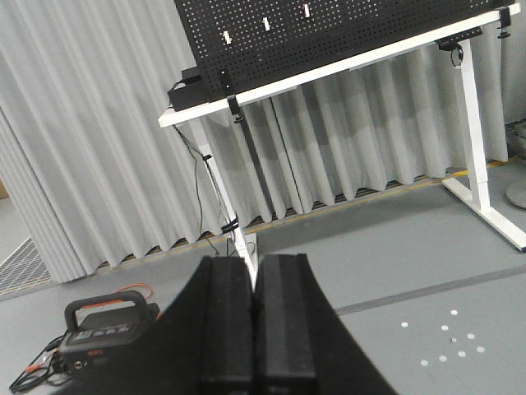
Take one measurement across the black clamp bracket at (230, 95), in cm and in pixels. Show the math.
Physical size ≈ 17.6 cm
Opposite edges: (221, 69), (240, 122)
Size in pixels = √((240 - 221)² + (122 - 69)²) = 56 px
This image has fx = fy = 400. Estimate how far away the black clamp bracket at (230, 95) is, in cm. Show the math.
Depth = focal length × physical size / size in pixels = 400 × 17.6 / 56 = 125.7 cm
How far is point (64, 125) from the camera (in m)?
2.069
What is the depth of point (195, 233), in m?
2.246
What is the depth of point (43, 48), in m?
1.918
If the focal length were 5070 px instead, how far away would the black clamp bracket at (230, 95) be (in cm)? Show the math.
Depth = focal length × physical size / size in pixels = 5070 × 17.6 / 56 = 1593.4 cm
